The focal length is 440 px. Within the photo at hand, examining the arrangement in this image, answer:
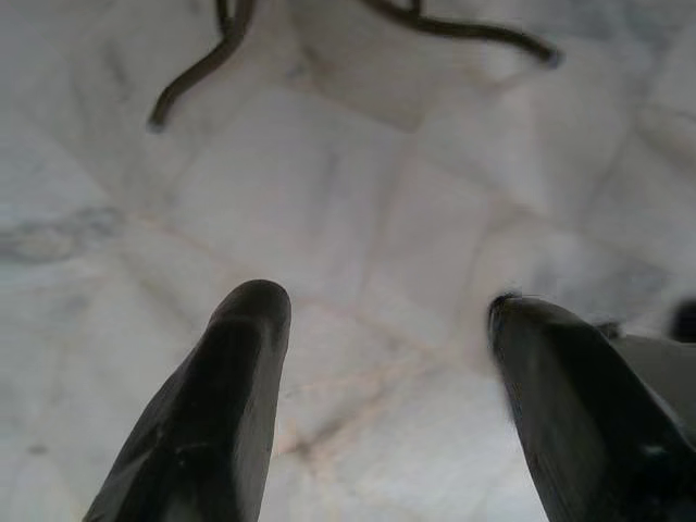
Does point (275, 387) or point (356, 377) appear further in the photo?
point (356, 377)

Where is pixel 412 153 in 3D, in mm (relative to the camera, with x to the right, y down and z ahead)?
(97, -166, 703)

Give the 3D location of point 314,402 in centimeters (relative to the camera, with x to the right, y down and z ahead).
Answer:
(-5.7, 22.1, 67.8)

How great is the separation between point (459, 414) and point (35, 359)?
0.75 metres

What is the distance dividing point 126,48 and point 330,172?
454 millimetres

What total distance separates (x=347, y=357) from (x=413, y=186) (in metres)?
0.28

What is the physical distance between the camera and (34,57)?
0.83 meters

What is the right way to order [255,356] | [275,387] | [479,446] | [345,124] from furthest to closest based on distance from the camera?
[345,124] → [479,446] → [275,387] → [255,356]

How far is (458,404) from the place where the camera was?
645mm

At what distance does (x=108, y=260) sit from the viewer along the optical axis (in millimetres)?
791

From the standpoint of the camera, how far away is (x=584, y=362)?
0.07m

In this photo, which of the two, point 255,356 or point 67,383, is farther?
point 67,383

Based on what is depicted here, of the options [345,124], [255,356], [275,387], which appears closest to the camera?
[255,356]

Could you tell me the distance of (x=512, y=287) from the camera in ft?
2.11

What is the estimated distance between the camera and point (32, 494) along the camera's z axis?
2.553 feet

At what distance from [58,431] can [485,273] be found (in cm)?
78.4

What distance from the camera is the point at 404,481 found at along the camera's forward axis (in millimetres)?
651

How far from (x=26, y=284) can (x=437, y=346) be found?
29.35 inches

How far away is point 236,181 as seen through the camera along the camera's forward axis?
780 millimetres

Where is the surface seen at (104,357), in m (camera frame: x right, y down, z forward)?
(-0.435, 0.174, 0.775)

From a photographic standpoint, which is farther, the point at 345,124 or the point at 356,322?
the point at 345,124

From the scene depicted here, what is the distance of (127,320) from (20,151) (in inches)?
15.38

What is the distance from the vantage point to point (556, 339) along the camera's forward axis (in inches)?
2.90
